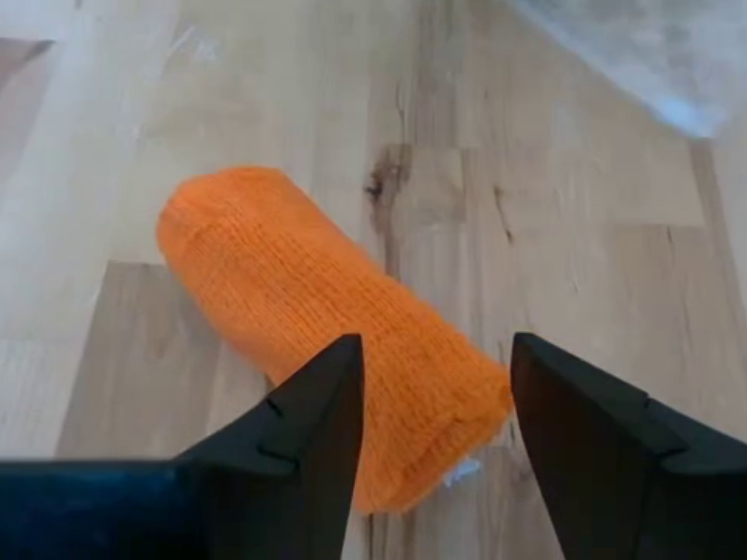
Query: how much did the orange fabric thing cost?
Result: Can't tell its price from a photo.
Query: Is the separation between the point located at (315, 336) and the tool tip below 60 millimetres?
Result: yes
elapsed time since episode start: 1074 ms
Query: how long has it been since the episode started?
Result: It's been 1074 ms since the episode started.
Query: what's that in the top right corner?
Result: a piece of clear plastic
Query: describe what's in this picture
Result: A bunched-up orange knit fabric item lies on a wooden surface in front of two dark gripper fingers, with some clear plastic at the top right.
